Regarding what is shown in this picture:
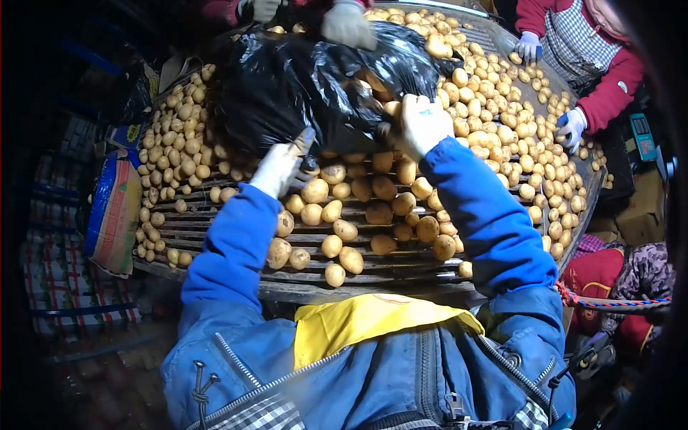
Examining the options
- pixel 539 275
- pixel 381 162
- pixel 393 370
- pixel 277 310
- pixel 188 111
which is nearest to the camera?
pixel 393 370

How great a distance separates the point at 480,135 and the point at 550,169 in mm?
269

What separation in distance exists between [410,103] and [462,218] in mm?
197

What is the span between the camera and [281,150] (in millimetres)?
359

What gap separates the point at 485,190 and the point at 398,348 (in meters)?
0.21

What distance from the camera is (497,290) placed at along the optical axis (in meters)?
0.23

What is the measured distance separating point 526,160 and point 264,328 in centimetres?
68.1

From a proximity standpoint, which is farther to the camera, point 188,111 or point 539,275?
point 188,111

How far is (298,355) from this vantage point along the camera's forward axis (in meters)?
0.17

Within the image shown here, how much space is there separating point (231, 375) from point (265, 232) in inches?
8.87

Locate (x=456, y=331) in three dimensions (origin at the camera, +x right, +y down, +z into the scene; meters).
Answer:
(0.108, 0.114, 0.175)

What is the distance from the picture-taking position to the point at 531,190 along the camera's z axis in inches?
17.33

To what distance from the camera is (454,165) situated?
0.26 meters

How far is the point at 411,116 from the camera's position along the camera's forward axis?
0.30 meters

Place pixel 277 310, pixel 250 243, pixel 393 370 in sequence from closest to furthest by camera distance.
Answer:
pixel 393 370 → pixel 250 243 → pixel 277 310

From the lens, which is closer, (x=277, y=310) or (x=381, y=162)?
(x=381, y=162)

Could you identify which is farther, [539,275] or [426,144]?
[426,144]

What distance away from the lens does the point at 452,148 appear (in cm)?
26.9

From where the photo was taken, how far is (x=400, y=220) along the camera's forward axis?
48.3cm

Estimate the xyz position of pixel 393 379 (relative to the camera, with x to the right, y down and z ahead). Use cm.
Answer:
(3.4, 11.8, 12.3)

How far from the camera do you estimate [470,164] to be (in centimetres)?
25.4

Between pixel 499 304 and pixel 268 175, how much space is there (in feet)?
1.23

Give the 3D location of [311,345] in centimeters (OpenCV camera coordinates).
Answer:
(-3.5, 12.8, 19.0)
